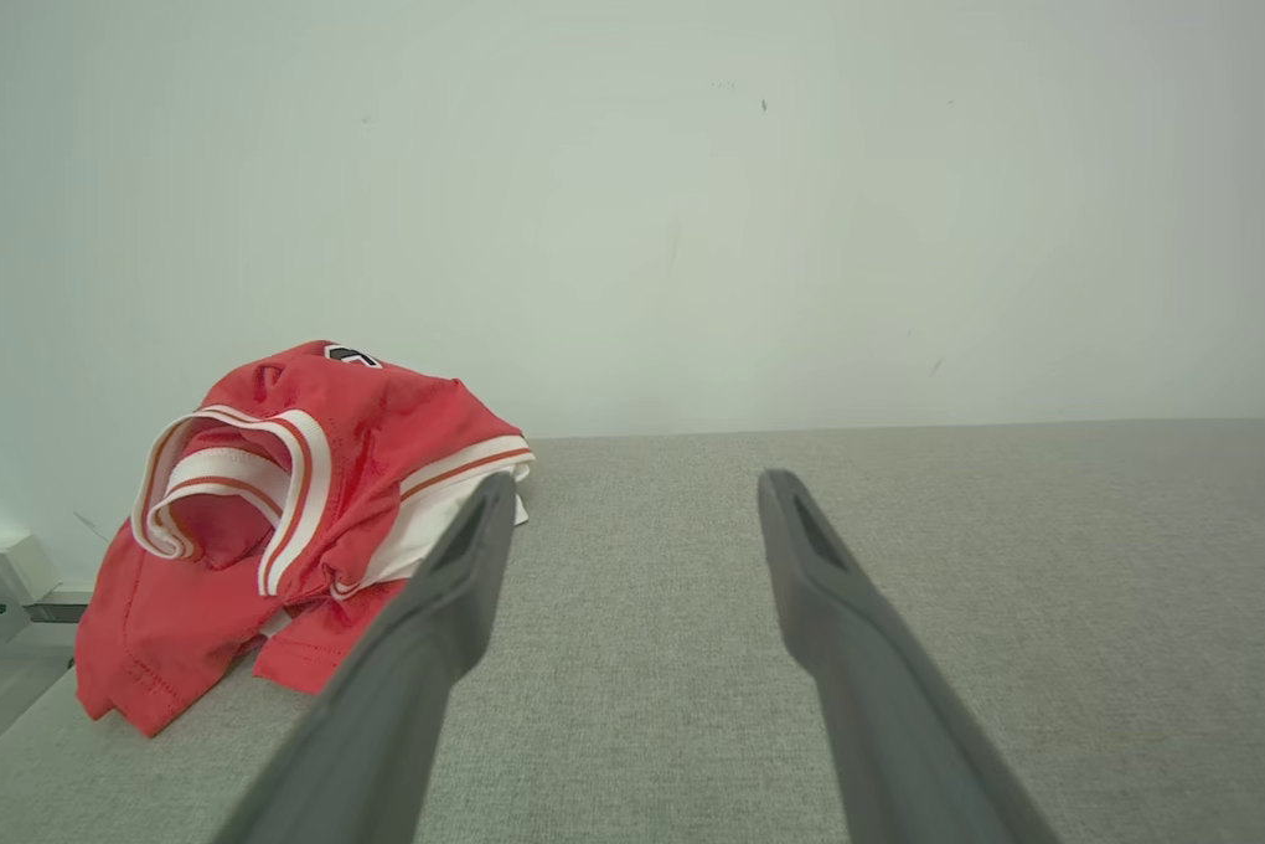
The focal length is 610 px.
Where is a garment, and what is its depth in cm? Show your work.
Position in the image: (311, 475)
Endpoints: (92, 716), (418, 374)
Span in pixels = √((418 − 92)² + (716 − 374)²) = 472 px
Real span ≈ 22.6 cm
Depth = focal length × real span ÷ span in pixels = 610 × 22.6 ÷ 472 = 29.2 cm
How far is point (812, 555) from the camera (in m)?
0.089
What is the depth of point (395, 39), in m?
0.540
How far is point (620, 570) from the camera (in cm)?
33.4
